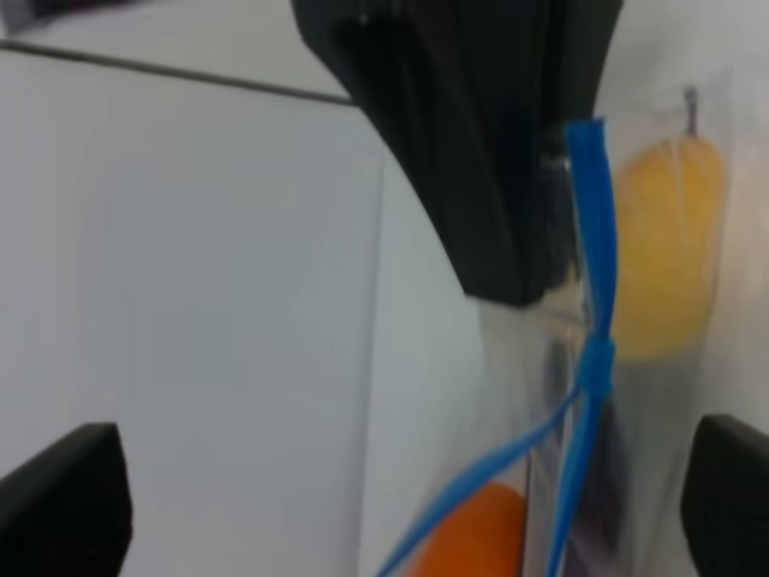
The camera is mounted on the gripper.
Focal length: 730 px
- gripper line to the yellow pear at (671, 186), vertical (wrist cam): Up by 0.2 inches.
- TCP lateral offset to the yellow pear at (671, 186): Right by 4.0 inches.
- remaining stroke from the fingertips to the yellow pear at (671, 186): 6.5 inches.
